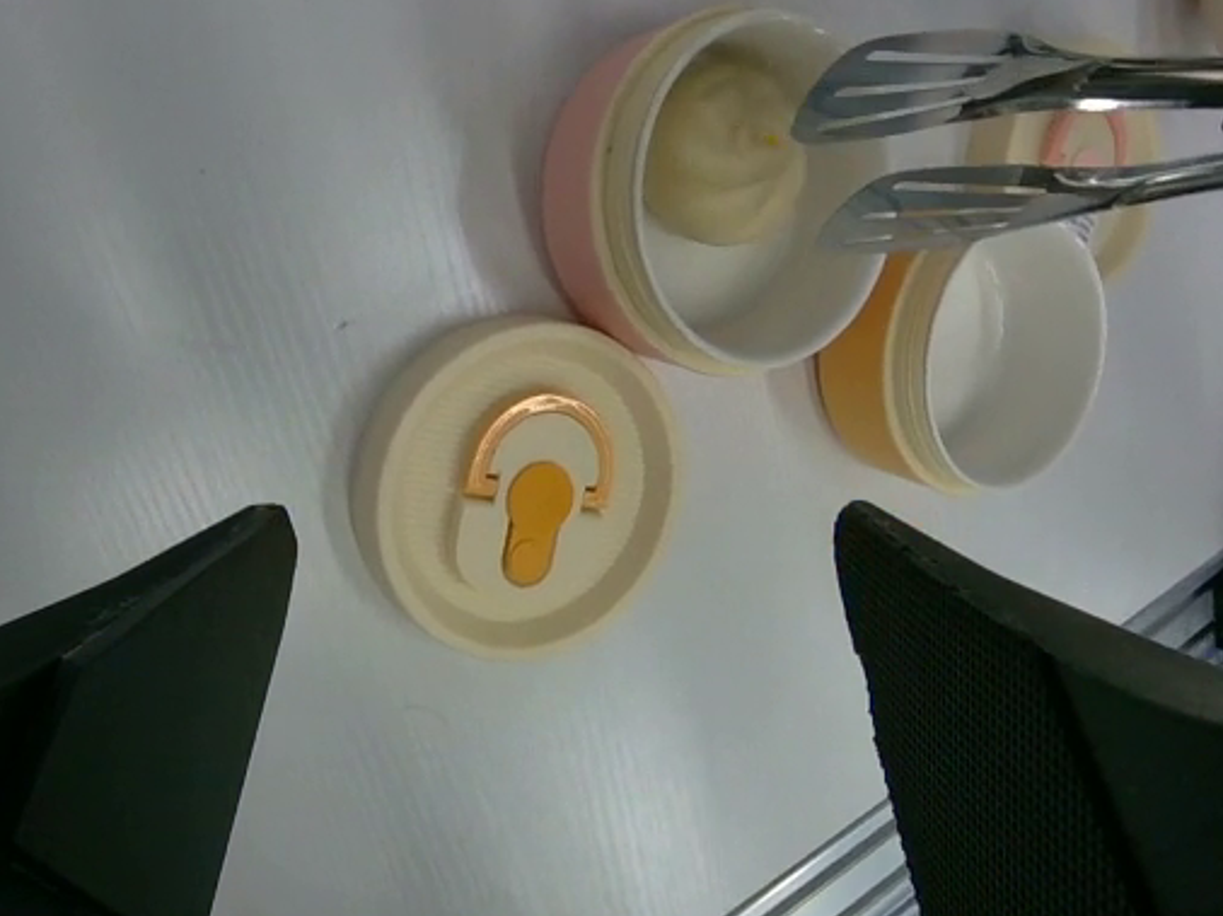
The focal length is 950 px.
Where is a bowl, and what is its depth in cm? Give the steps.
Location: (958, 383)
Edges: (822, 396), (1102, 341)
Apparent size = √((1102 − 822)² + (396 − 341)²) = 285 px
True size ≈ 12.2 cm
Depth = focal length × true size / apparent size = 950 × 12.2 / 285 = 40.7 cm
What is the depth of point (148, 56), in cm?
24.9
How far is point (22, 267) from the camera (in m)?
0.243
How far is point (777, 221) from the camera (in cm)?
31.0
